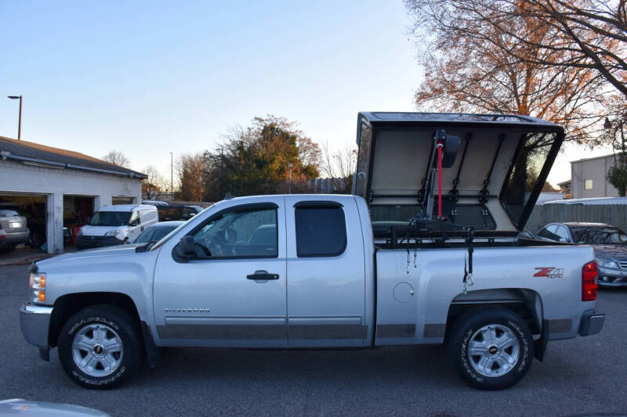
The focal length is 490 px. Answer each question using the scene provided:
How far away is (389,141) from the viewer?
6.50 metres

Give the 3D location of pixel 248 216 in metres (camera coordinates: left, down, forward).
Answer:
(0.67, 0.08, 5.06)

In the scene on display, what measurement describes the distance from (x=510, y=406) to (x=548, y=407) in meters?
0.33

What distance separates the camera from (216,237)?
4.98 m

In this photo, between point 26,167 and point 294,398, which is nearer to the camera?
point 294,398

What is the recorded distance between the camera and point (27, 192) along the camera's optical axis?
18234mm

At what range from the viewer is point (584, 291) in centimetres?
481

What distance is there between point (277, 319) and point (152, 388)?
1.47 meters

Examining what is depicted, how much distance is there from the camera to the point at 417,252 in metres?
4.76

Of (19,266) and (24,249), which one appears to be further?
(24,249)

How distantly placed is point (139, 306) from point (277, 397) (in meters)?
1.60

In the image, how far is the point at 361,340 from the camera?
478 cm

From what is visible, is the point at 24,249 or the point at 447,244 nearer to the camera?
the point at 447,244

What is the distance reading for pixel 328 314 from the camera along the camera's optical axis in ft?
15.5

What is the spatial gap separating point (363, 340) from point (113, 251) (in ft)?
9.04

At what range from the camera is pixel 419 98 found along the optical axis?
78.8 ft

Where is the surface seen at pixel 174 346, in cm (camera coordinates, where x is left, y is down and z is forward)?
(138, 137, 489)

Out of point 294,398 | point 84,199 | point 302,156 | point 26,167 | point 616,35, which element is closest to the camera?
point 294,398

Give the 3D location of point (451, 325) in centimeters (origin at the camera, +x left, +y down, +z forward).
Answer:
(-141, 121, 507)

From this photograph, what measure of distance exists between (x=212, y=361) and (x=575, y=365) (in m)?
4.20

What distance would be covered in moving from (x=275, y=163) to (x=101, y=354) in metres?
45.1

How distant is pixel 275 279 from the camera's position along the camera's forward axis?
186 inches

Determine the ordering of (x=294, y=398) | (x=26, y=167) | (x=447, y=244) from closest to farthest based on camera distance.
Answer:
(x=294, y=398) < (x=447, y=244) < (x=26, y=167)
